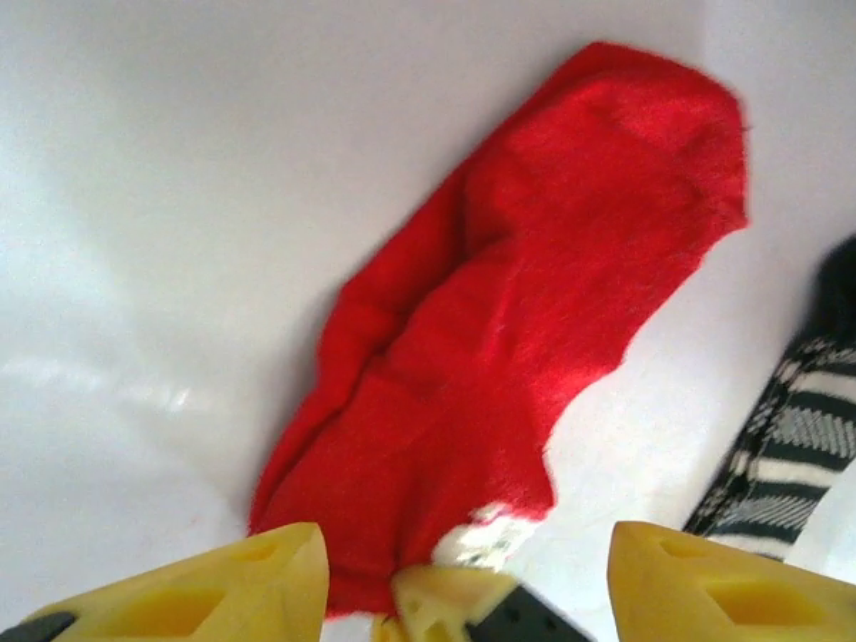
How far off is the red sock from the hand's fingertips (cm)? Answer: 8.6
